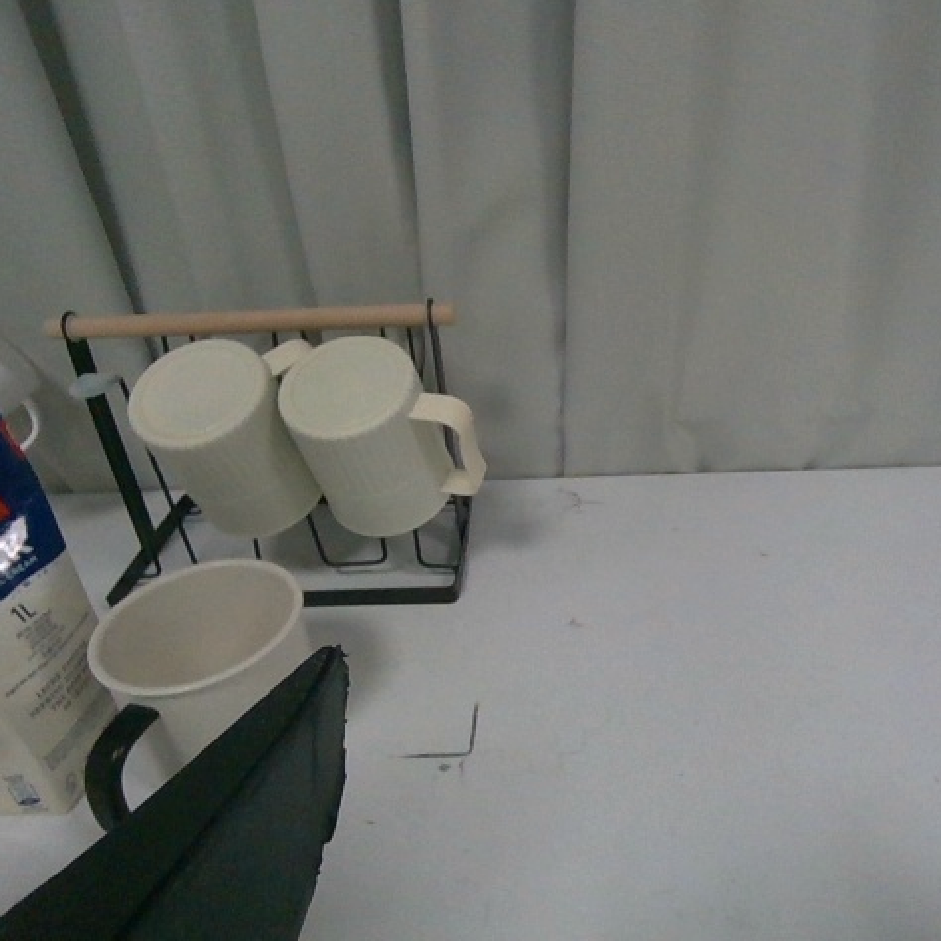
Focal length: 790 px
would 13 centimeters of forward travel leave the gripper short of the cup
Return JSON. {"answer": true}
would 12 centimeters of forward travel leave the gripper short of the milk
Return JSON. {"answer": true}
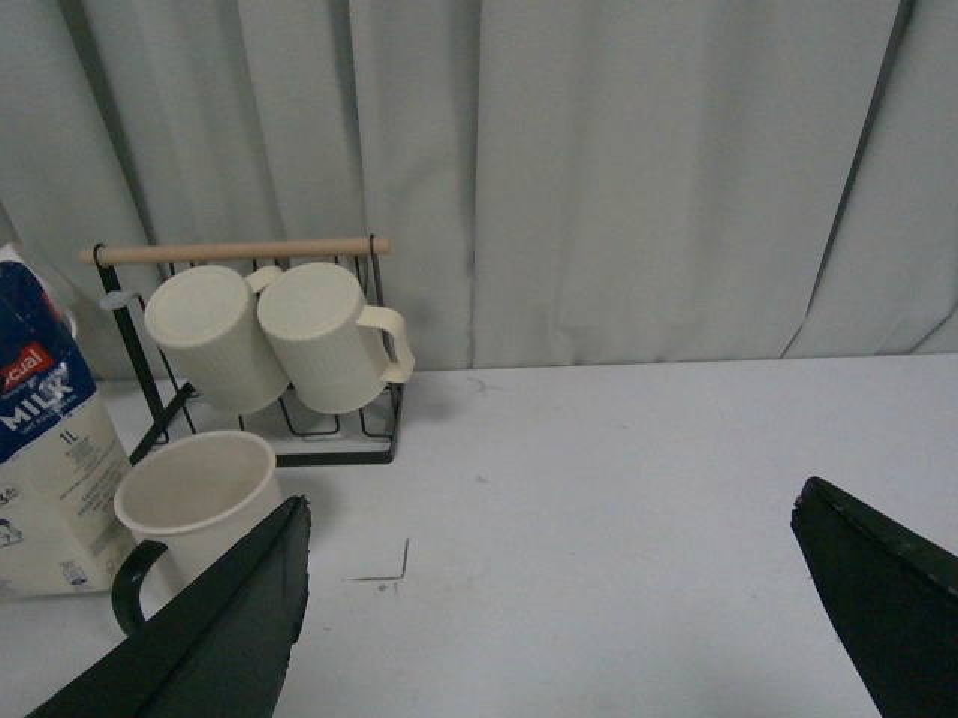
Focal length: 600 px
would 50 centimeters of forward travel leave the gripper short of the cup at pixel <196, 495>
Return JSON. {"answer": false}
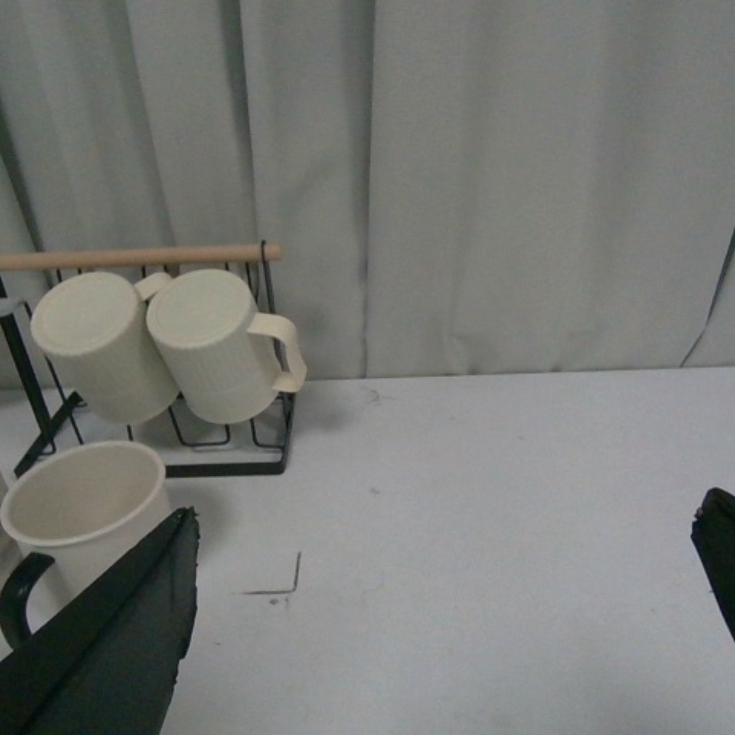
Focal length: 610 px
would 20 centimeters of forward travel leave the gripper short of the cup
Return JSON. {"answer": true}
